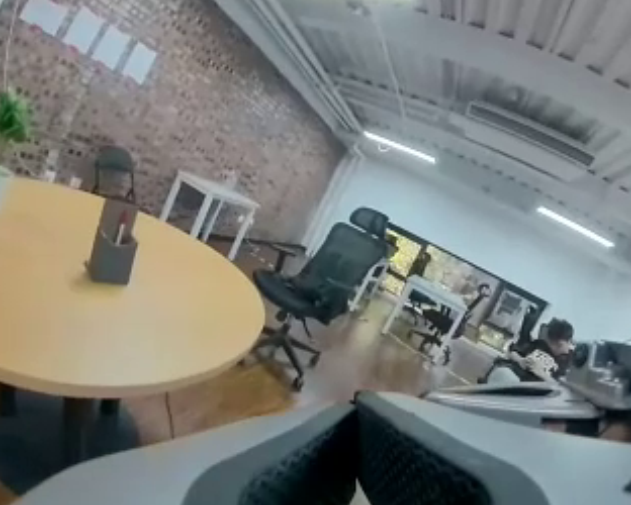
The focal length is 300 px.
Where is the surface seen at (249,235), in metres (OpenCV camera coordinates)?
(-1.008, -0.262, 4.655)

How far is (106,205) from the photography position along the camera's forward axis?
59.2 centimetres

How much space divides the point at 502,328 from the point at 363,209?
3.564m

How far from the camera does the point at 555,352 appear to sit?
5.896 feet

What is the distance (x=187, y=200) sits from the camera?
3303 mm

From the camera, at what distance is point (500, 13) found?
5.316 feet

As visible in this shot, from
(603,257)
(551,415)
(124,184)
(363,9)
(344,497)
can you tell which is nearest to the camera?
(344,497)

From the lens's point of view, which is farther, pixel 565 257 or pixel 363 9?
pixel 565 257

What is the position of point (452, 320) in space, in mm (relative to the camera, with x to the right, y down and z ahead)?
(1622, 822, 3374)

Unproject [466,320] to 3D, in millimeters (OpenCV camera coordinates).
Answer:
(1770, 814, 3293)

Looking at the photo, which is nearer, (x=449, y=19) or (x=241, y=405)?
(x=241, y=405)

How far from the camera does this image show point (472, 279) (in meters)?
4.309

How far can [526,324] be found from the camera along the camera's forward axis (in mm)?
3969

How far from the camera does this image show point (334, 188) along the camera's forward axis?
17.390 ft

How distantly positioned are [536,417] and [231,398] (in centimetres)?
156.0

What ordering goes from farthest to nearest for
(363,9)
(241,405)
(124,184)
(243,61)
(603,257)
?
(603,257)
(243,61)
(124,184)
(363,9)
(241,405)

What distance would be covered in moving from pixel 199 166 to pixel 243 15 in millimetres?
1652

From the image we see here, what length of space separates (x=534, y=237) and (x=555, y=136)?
2.198 m

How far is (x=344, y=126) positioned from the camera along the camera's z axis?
16.152 ft

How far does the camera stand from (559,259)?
383.6cm

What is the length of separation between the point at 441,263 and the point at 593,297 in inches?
99.43

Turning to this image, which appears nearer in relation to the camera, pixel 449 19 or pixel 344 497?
pixel 344 497

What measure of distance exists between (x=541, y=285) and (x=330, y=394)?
156.10 inches
